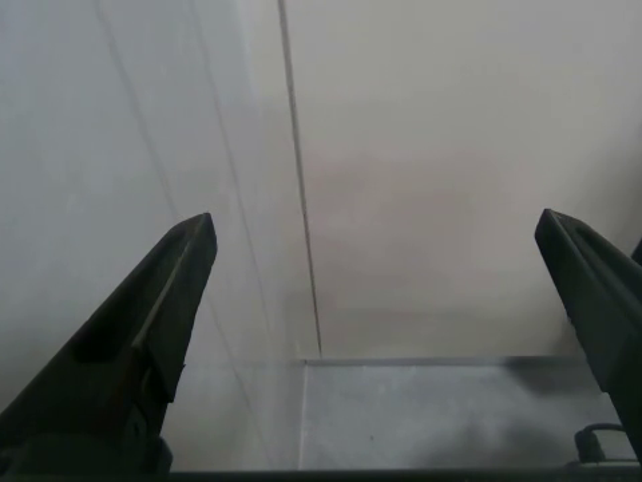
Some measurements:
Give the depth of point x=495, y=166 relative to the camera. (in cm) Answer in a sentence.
From the look of it, point x=495, y=166 is 47.8cm from the camera.

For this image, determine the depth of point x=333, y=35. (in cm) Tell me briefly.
From the lens, point x=333, y=35 is about 39.5cm away.

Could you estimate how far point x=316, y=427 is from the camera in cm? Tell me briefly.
The distance between the lens and point x=316, y=427 is 69.3cm.

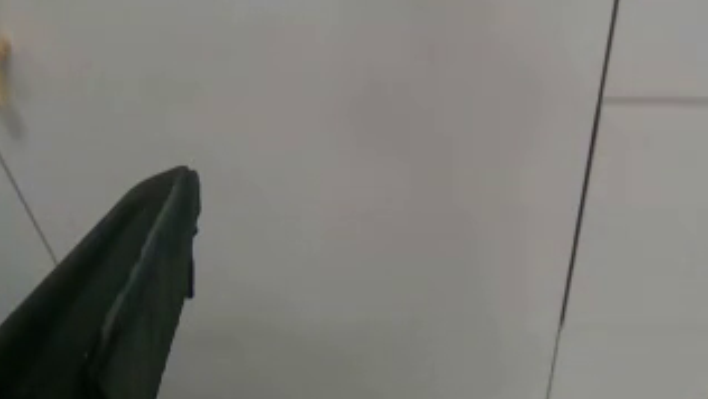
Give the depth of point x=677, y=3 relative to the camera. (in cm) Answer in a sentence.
From the look of it, point x=677, y=3 is 33.7cm from the camera.

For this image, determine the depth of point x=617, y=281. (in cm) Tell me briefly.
From the lens, point x=617, y=281 is about 47.2cm away.

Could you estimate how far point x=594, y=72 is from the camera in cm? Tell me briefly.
The distance between the lens and point x=594, y=72 is 36.7cm.

